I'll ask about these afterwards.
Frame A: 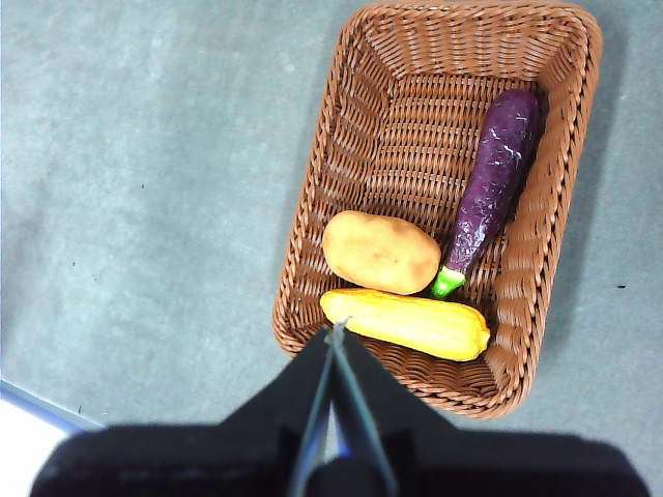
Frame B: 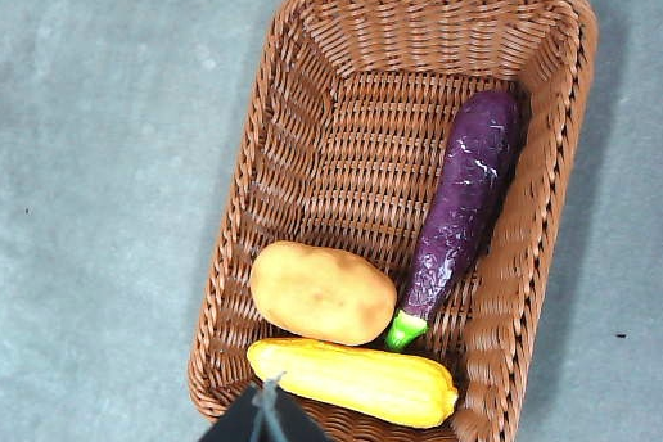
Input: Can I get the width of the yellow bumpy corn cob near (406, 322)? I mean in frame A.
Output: 3.7 cm
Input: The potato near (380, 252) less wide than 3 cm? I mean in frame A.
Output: nope
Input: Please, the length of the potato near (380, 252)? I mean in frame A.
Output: 8.9 cm
